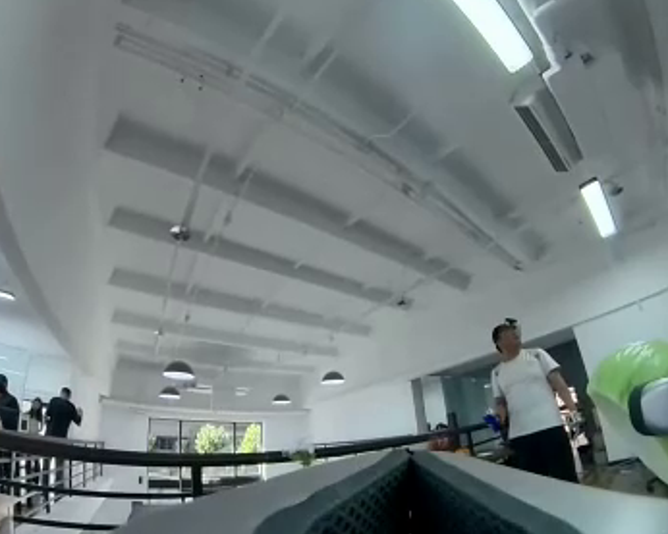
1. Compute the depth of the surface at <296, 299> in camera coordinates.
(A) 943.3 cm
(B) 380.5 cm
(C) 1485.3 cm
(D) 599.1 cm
D
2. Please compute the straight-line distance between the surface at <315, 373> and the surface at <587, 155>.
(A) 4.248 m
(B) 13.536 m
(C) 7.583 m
C
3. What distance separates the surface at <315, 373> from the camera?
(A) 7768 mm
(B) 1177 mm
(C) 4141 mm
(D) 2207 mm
A
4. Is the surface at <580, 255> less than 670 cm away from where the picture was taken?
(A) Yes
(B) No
A
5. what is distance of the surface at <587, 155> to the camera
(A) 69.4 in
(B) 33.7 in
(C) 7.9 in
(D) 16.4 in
A
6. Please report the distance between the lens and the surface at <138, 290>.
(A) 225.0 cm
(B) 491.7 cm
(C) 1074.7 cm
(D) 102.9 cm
B
